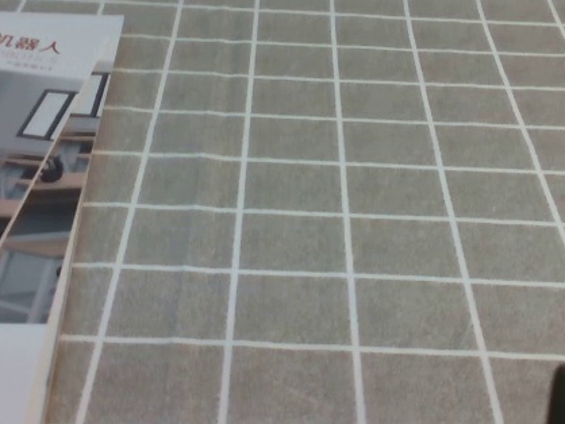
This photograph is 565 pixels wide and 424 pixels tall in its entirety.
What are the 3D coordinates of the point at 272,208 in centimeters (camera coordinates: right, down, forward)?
(-0.5, -0.2, 37.1)

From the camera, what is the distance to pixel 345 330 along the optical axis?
1.056ft

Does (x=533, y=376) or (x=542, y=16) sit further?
(x=542, y=16)

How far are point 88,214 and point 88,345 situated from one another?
2.89 inches

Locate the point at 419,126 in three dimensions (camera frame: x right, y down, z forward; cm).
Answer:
(7.2, -4.5, 42.7)

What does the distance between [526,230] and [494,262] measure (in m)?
0.029

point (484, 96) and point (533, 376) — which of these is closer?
point (533, 376)

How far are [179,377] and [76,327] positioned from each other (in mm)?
46

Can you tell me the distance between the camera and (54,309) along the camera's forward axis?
316mm

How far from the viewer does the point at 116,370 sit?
0.983ft

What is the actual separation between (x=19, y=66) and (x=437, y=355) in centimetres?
27.0

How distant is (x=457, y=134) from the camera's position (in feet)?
1.390

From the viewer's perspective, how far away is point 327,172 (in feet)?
1.292

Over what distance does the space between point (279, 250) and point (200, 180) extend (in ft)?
0.189

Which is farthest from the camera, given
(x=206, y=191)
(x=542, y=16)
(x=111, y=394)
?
(x=542, y=16)

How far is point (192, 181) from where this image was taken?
15.04 inches

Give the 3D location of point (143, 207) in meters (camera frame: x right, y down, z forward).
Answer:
(-0.062, -0.002, 0.367)

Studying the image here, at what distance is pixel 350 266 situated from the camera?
348 millimetres

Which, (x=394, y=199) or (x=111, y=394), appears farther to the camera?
(x=394, y=199)

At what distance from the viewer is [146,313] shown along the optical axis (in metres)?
0.321

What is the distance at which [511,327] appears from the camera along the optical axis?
330 mm

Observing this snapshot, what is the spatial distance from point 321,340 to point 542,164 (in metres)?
0.166

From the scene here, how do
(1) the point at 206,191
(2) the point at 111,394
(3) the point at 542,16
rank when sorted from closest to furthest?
(2) the point at 111,394 < (1) the point at 206,191 < (3) the point at 542,16
